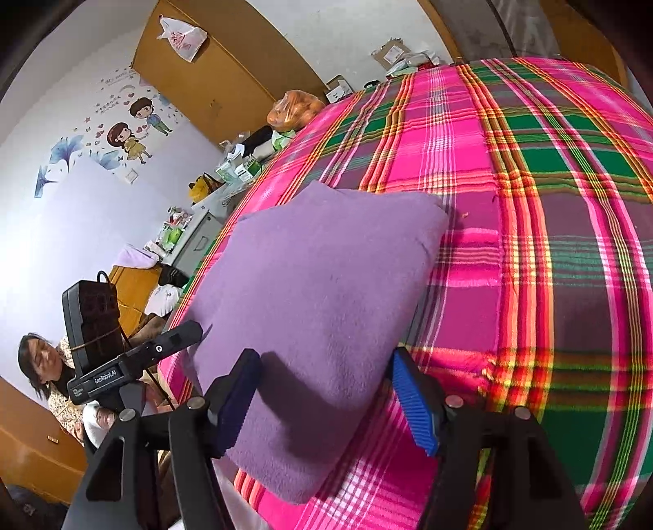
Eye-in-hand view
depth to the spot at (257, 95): 114 cm
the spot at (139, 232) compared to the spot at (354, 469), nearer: the spot at (354, 469)
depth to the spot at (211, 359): 16 cm
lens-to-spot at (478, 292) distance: 12 cm
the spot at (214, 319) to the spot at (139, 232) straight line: 173 cm
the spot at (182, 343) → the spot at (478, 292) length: 21 cm
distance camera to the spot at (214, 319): 19 cm
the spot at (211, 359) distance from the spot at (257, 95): 159 cm
